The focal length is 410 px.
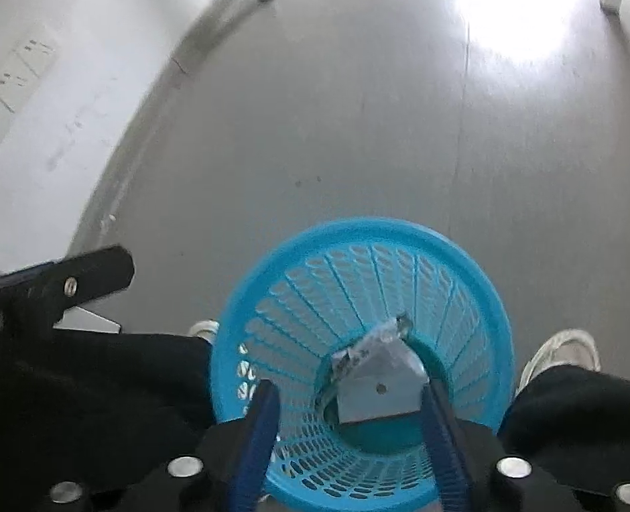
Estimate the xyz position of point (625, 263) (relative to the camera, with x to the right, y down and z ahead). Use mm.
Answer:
(489, 0, 518)

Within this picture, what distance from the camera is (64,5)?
0.597 meters

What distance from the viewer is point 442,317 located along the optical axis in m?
0.445

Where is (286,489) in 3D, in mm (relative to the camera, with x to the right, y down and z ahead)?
(-27, 191, 301)

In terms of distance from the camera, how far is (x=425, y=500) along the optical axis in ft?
0.879

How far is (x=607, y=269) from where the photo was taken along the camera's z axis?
523mm

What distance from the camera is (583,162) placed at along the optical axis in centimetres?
61.0

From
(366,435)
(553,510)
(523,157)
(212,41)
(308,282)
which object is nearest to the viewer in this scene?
(553,510)

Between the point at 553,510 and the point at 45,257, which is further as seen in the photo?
the point at 45,257

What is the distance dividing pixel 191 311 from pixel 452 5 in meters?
0.956

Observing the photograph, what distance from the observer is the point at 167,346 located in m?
0.412

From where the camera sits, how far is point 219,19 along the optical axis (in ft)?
3.566

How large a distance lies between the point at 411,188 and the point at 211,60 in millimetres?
703

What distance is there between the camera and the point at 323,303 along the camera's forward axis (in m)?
0.482

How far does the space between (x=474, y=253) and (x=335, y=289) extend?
259mm

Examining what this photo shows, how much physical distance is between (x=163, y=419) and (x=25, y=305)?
0.291 m

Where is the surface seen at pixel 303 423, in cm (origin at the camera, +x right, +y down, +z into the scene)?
(-1.6, 21.0, 48.8)

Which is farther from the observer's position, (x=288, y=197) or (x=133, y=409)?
(x=288, y=197)

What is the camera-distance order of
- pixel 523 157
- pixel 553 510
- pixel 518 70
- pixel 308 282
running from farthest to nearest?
1. pixel 518 70
2. pixel 523 157
3. pixel 308 282
4. pixel 553 510

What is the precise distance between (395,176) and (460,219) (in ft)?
0.455

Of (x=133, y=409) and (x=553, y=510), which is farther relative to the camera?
(x=133, y=409)

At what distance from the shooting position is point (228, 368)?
36.8 cm

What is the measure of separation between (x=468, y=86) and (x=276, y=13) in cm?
63.0
